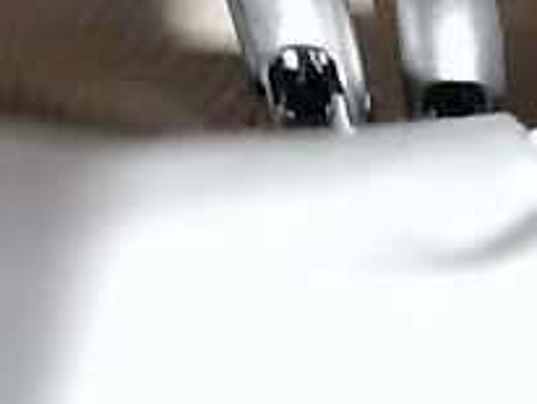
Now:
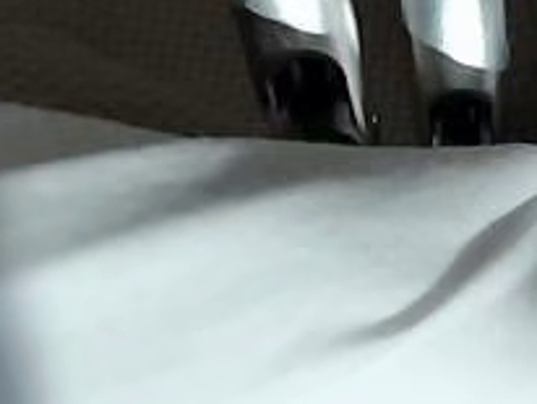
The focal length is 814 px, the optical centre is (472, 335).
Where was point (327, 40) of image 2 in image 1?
moved
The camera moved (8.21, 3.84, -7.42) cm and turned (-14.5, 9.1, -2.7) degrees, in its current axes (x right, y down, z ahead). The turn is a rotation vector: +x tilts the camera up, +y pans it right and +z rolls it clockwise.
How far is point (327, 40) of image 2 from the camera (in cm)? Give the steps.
Same point in image 1: it moved, so can't triangulate
Depth ≈ 12.7 cm
